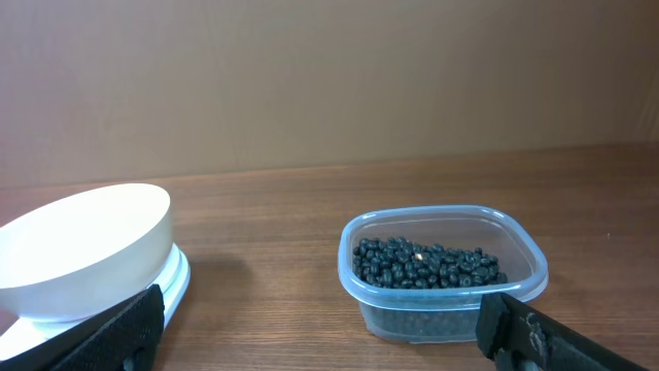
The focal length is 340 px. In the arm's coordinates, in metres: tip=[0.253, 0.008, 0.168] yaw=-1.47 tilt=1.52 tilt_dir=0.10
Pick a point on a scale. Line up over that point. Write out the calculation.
Scale: at (28, 333)
Where the gripper would land: below the image
Offset right in the image ≈ -0.298 m
Offset up in the image ≈ 0.143 m
Image right, in the arm's axes = (cos(yaw), sin(yaw)) = (cos(-1.47), sin(-1.47)) = (0.101, -0.995)
Image up, in the arm's axes = (-sin(yaw), cos(yaw)) = (0.995, 0.101)
Move = offset right × image right + offset up × image up = -0.298 × (0.101, -0.995) + 0.143 × (0.995, 0.101) = (0.112, 0.311) m
New position = tip + move = (0.253, 0.008) + (0.112, 0.311) = (0.365, 0.319) m
Length of the move = √(0.112² + 0.311²) = 0.331 m
Lined up before the move (within 0.02 m)? 0.331 ≥ 0.02, so no
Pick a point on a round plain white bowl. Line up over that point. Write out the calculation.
Round plain white bowl: at (85, 247)
Where the gripper would land: below the image
Offset right in the image ≈ -0.284 m
Offset up in the image ≈ 0.226 m
Image right, in the arm's axes = (cos(yaw), sin(yaw)) = (cos(-1.47), sin(-1.47)) = (0.101, -0.995)
Image up, in the arm's axes = (-sin(yaw), cos(yaw)) = (0.995, 0.101)
Move = offset right × image right + offset up × image up = -0.284 × (0.101, -0.995) + 0.226 × (0.995, 0.101) = (0.196, 0.305) m
New position = tip + move = (0.253, 0.008) + (0.196, 0.305) = (0.449, 0.313) m
Length of the move = √(0.196² + 0.305²) = 0.363 m
Lined up before the move (within 0.02 m)? 0.363 ≥ 0.02, so no
